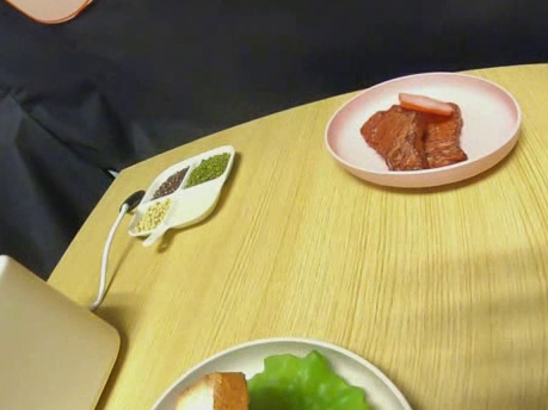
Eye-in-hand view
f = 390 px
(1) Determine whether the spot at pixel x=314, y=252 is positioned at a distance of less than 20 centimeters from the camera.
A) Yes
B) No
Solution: B
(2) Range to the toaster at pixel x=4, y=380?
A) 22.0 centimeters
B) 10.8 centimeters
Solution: A
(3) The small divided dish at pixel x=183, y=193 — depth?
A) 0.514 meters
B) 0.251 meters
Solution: A
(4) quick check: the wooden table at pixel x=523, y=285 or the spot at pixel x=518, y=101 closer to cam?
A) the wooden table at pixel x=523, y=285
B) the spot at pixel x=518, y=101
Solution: A
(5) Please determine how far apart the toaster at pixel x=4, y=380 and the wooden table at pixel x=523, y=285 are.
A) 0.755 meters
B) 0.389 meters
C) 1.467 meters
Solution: B
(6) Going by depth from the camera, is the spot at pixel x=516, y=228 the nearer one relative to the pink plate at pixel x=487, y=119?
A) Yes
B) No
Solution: A
